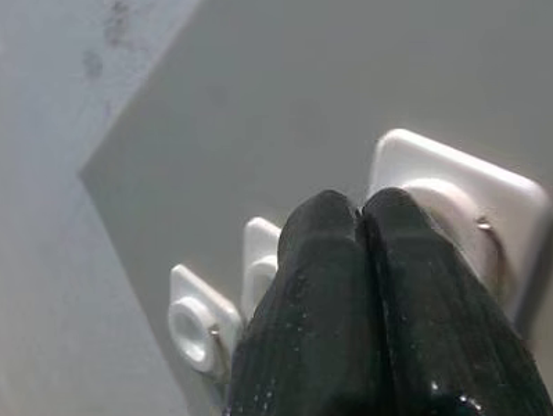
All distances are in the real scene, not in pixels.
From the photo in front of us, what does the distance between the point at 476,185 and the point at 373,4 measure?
0.153 feet

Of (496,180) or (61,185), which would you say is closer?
(496,180)

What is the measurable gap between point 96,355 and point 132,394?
0.152 ft

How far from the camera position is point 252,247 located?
17.8cm

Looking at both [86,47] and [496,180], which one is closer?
[496,180]

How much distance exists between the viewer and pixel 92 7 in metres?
0.228

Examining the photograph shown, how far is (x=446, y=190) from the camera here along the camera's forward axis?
0.382 ft

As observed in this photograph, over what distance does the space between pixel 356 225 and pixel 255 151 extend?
0.089 m

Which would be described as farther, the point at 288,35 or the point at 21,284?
the point at 21,284

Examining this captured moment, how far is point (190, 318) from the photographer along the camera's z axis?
0.214 meters

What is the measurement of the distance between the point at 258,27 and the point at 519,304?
0.099m

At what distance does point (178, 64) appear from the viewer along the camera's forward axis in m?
0.191

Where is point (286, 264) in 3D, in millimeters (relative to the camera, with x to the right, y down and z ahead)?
(1, 7, 74)

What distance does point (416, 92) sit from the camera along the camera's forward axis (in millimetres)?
121

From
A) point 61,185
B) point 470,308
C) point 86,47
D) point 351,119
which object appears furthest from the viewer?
point 61,185

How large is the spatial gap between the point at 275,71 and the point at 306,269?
0.315 feet

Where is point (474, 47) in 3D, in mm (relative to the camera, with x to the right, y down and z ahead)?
(39, -32, 107)

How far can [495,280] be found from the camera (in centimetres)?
11.3

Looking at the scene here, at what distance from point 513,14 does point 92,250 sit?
25.3 cm

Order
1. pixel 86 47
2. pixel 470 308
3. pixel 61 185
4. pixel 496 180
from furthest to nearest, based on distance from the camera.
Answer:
pixel 61 185
pixel 86 47
pixel 496 180
pixel 470 308

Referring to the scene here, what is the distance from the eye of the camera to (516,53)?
0.101m

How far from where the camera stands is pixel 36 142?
0.317m

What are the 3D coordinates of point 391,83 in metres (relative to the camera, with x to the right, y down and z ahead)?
(0.026, -0.028, 0.125)
